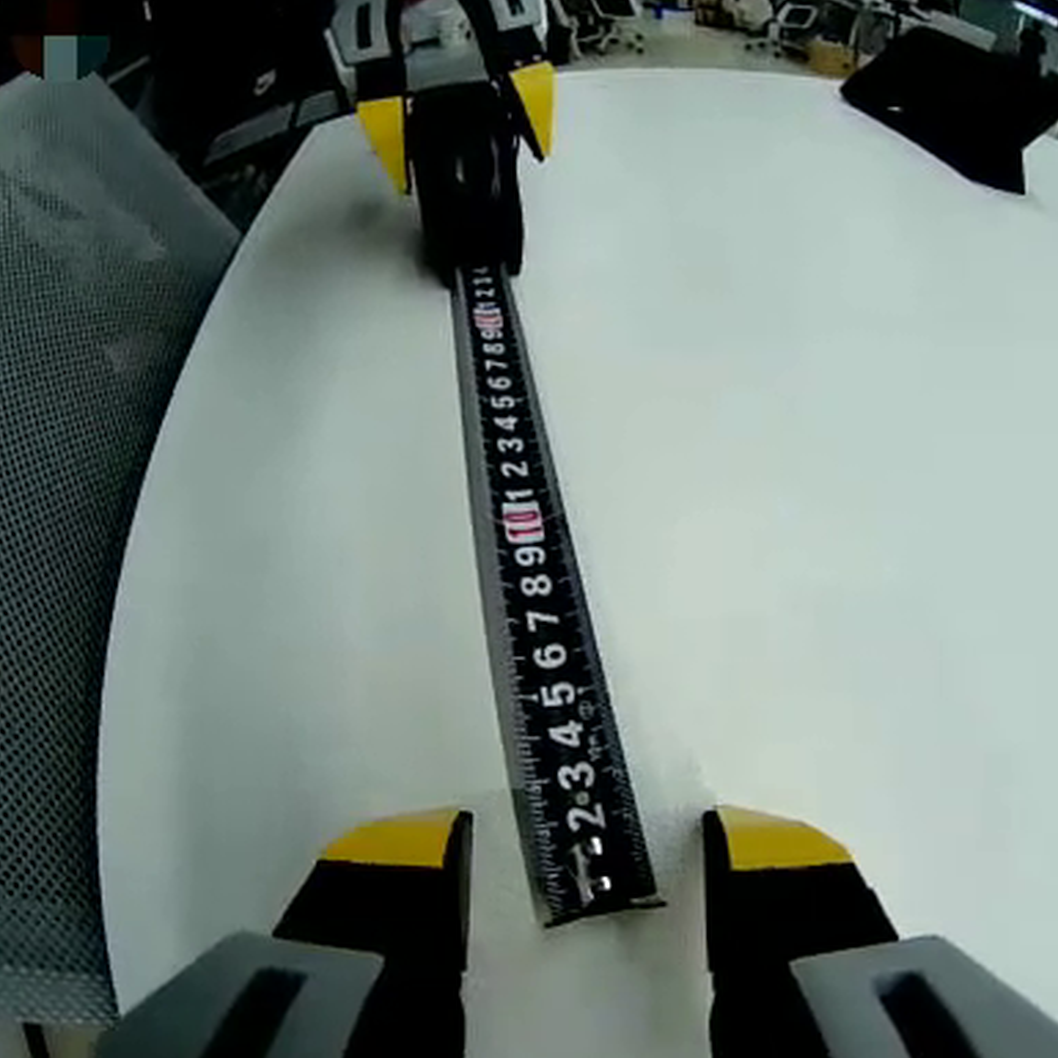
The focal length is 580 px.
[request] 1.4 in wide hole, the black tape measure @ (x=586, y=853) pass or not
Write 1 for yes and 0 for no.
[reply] 1
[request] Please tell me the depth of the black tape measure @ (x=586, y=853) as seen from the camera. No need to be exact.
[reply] Roughly 0.11 m
